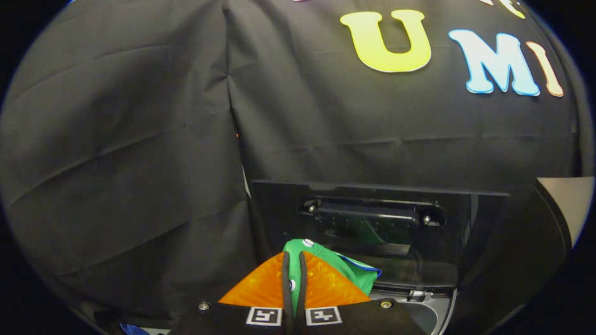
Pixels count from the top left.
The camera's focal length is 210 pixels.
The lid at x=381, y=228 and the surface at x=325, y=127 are 567 mm apart.
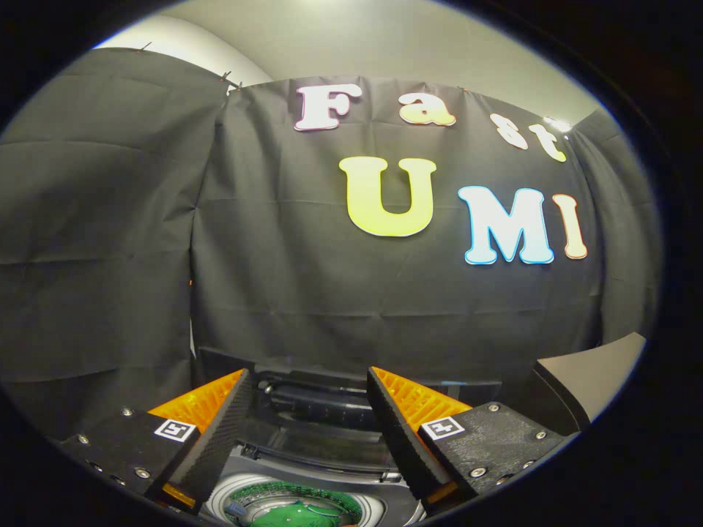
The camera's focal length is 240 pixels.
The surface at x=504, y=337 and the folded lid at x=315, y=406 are 753 mm apart.
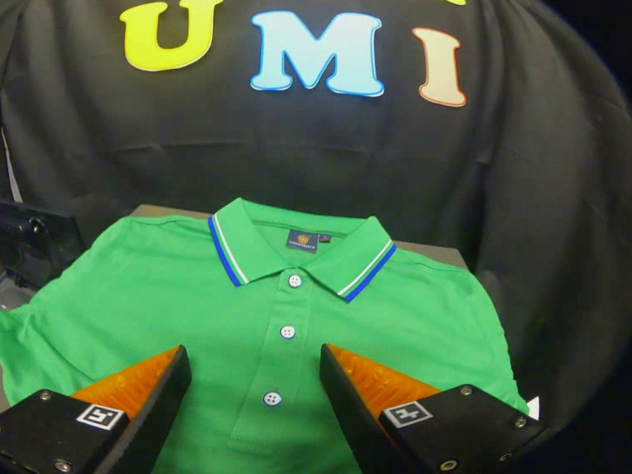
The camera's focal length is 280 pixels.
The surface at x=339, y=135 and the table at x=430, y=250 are 543 mm apart.
